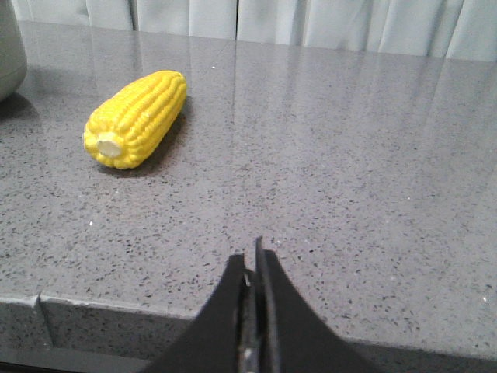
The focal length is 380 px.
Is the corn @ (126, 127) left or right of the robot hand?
Left.
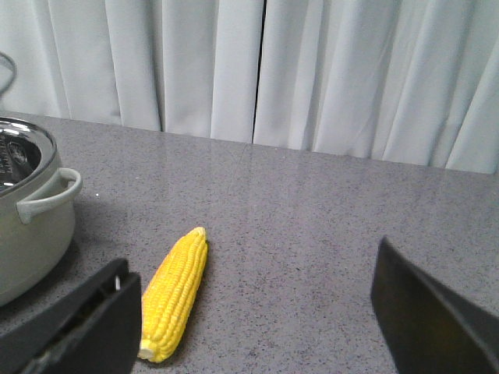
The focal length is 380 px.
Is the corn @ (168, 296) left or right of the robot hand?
Left.
